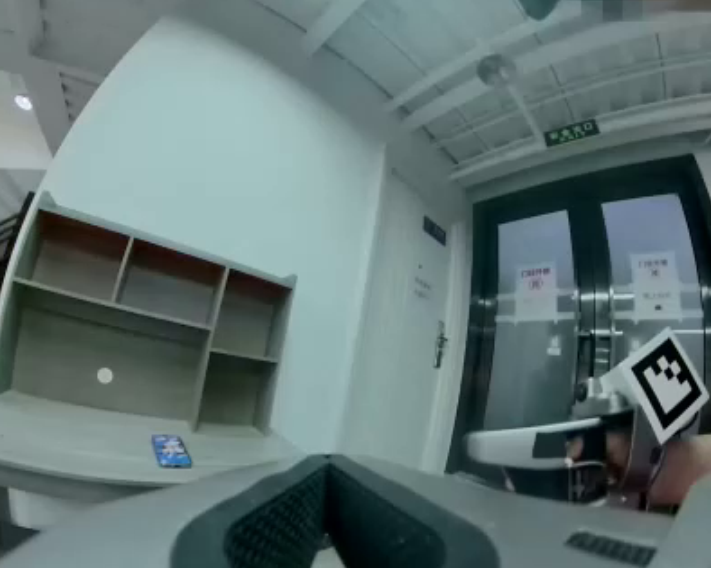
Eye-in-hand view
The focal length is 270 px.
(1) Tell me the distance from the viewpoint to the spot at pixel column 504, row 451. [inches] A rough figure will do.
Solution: 6 inches.
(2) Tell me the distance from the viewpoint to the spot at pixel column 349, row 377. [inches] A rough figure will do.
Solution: 48 inches.
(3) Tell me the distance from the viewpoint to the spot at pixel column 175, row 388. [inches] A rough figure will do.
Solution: 29 inches.
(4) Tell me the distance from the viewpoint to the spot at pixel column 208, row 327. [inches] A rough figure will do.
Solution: 29 inches.
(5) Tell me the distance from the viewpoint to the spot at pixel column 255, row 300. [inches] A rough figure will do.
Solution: 39 inches.
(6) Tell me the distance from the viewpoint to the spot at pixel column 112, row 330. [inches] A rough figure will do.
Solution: 25 inches.
